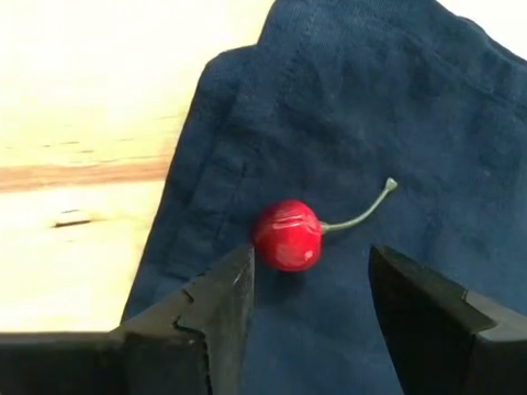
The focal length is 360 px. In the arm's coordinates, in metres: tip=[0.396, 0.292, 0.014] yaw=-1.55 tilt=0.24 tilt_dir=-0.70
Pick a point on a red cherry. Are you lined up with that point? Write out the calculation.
Red cherry: pixel (286, 233)
Where the gripper would land: (316, 260)
Error right in the picture ≈ -0.010 m
Error up in the picture ≈ 0.010 m
Picture right, in the arm's axes = (cos(yaw), sin(yaw)) = (cos(-1.55), sin(-1.55)) = (0.021, -1.000)
Picture up, in the arm's axes = (-sin(yaw), cos(yaw)) = (1.000, 0.021)
Move = error right × picture right + error up × picture up = -0.010 × (0.021, -1.000) + 0.010 × (1.000, 0.021) = (0.010, 0.010) m
Goal = tip + move = (0.396, 0.292) + (0.010, 0.010) = (0.406, 0.302) m
Length of the move = √(0.010² + 0.010²) = 0.014 m
Lined up (within 0.02 m)? 0.014 < 0.02, so yes
